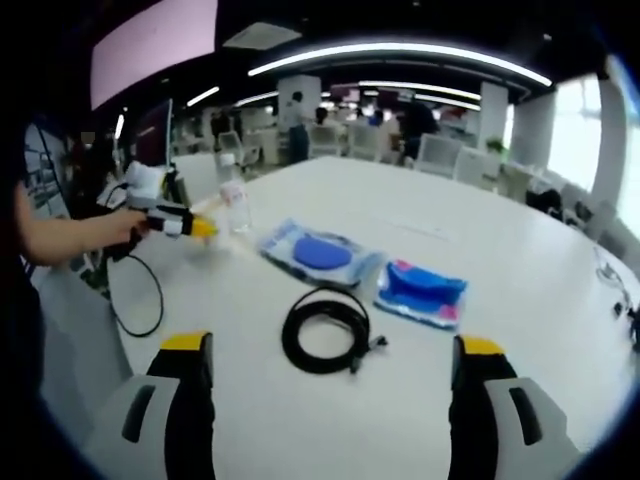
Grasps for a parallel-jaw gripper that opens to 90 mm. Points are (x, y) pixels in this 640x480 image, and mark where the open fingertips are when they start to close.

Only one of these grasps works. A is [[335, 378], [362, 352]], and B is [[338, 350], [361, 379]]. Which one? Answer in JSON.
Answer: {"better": "B", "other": "finger_hits_object"}

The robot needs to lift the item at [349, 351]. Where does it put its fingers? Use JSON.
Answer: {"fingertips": [[324, 327], [375, 309]]}

